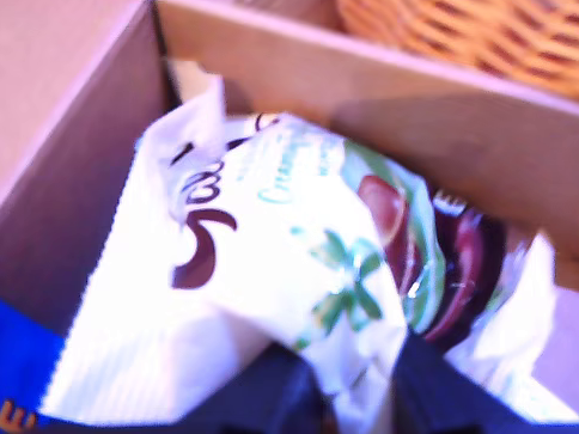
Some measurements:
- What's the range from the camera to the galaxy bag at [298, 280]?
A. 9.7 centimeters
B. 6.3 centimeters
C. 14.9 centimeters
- A
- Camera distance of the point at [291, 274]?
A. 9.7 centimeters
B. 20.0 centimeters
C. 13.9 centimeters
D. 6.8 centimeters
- A
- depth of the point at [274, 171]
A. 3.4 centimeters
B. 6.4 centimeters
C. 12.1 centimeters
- C
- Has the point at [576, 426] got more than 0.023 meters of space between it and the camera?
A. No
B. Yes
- B
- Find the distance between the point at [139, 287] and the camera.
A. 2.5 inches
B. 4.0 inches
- B
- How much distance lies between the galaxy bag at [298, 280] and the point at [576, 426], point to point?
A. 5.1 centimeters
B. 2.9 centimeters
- A
